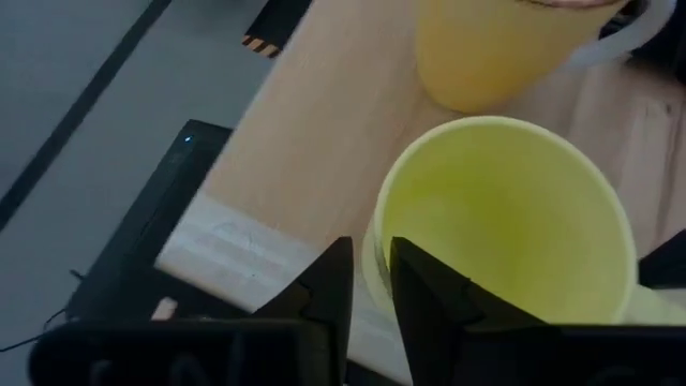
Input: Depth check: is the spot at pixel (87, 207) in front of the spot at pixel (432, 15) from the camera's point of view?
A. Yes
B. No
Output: B.
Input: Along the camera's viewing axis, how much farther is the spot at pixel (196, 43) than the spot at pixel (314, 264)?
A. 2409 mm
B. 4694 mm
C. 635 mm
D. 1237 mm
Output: D.
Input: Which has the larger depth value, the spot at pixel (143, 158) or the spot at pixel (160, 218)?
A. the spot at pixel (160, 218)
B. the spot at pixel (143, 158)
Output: B.
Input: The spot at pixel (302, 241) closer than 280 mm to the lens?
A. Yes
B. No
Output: A.
